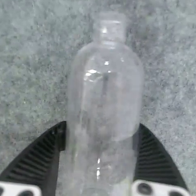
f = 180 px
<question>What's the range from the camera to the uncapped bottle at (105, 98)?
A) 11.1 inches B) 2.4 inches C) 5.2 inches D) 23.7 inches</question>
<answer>C)</answer>
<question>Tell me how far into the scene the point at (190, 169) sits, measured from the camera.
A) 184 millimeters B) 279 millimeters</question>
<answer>A)</answer>
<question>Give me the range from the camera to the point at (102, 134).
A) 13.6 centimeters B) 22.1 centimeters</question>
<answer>A)</answer>
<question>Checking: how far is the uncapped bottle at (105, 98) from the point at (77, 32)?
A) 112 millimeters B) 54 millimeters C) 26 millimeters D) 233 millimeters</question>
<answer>B)</answer>
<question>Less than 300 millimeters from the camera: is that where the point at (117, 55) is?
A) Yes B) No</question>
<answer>A)</answer>
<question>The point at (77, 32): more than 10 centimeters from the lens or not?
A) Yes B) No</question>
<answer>A)</answer>
